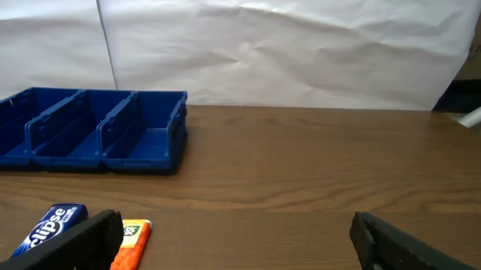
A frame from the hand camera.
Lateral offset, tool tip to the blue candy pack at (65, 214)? Maybe 7.7 in left.
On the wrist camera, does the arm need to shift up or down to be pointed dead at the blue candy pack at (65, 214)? It's down.
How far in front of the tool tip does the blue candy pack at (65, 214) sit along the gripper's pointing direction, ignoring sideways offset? About 4.8 in, forward only.
